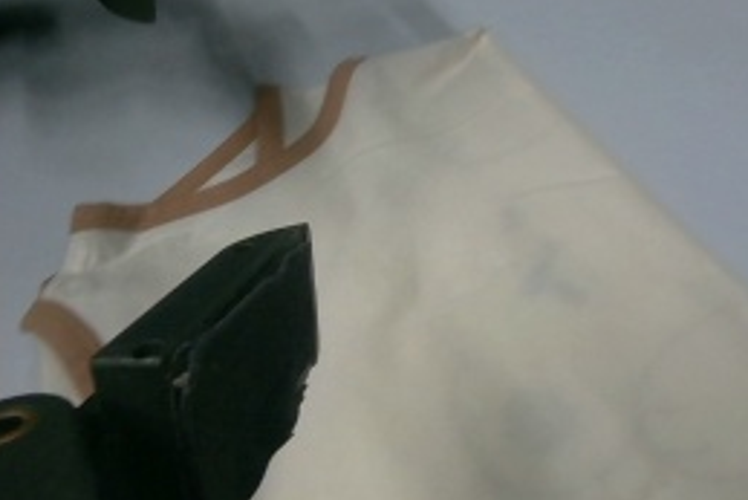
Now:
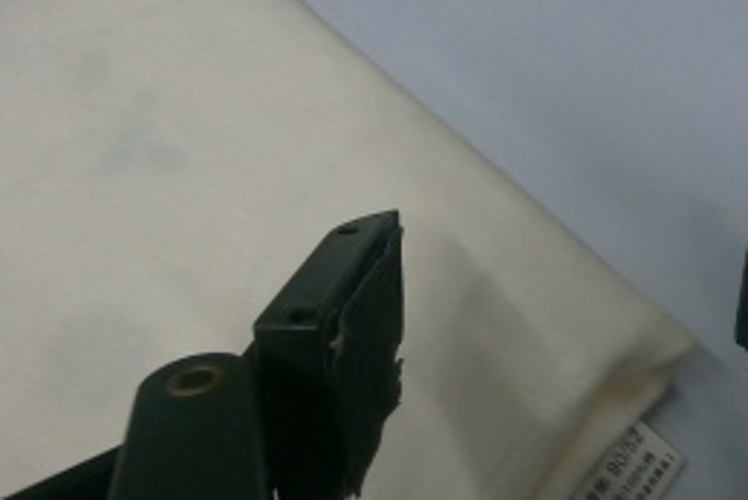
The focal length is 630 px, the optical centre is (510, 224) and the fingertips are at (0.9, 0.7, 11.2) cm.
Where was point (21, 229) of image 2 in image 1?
[477, 321]
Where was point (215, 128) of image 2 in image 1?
[603, 278]
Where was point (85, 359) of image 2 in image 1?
[531, 418]
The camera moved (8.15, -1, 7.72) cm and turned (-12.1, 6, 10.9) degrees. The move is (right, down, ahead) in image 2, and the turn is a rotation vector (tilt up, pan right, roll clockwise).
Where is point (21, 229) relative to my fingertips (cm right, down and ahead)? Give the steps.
Same point in image 1: (477, 321)
Lens distortion: small
Without the rotation = (477, 321) rotated by (12.1, -6, -10.9) degrees = (418, 199)
Parallax in x = 418 - 21 = 397 px
Pixels from centre = 418 - 510 = -92 px
Depth = (focal length * move right - pixels from centre * move ahead) / parallax = (630 * 8.15 - (-92) * 7.72) / 397 = (5134.5 - (-710.24)) / 397 = 5844.74 / 397 = 14.7 cm
Right of the camera = (x - centre x) * depth / focal length = (21 - 510) * 14.7 / 630 = -11.4 cm
Down from the camera = (y - centre y) * depth / focal length = (229 - 224) * 14.7 / 630 = 0.1 cm
From the fingertips = (right, down, depth) - fingertips = (-11.4, 0.1, 14.7) - (0.9, 0.7, 11.2) = (-12.3, -0.6, 3.5) cm
Between the fingers? no
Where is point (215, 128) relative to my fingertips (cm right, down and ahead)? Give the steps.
Same point in image 1: (603, 278)
Lens distortion: small
Without the rotation = (603, 278) rotated by (12.1, -6, -10.9) degrees = (533, 133)
Parallax in x = 533 - 215 = 318 px
Pixels from centre = 533 - 510 = 23 px
Depth = (focal length * move right - pixels from centre * move ahead) / parallax = (630 * 8.15 - 23 * 7.72) / 318 = (5134.5 - 177.56) / 318 = 4956.94 / 318 = 15.6 cm
Right of the camera = (x - centre x) * depth / focal length = (215 - 510) * 15.6 / 630 = -7.3 cm
Down from the camera = (y - centre y) * depth / focal length = (128 - 224) * 15.6 / 630 = -2.4 cm
From the fingertips = (right, down, depth) - fingertips = (-7.3, -2.4, 15.6) - (0.9, 0.7, 11.2) = (-8.2, -3.1, 4.4) cm
Between the fingers? no
